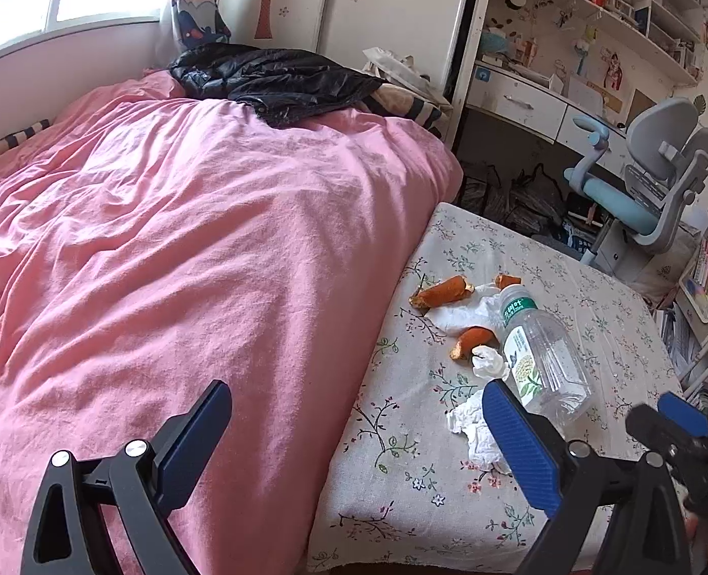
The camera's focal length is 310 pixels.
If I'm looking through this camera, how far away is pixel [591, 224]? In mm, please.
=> Pixel [591, 224] sits about 1346 mm away.
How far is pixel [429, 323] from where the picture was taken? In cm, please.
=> Its depth is about 29.5 cm.
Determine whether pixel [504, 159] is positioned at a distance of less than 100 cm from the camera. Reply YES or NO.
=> NO
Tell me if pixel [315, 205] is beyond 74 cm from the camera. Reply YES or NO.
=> NO
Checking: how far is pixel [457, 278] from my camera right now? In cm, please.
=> Somewhere near 32.7 cm.
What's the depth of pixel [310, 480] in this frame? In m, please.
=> I'd estimate 0.169 m.
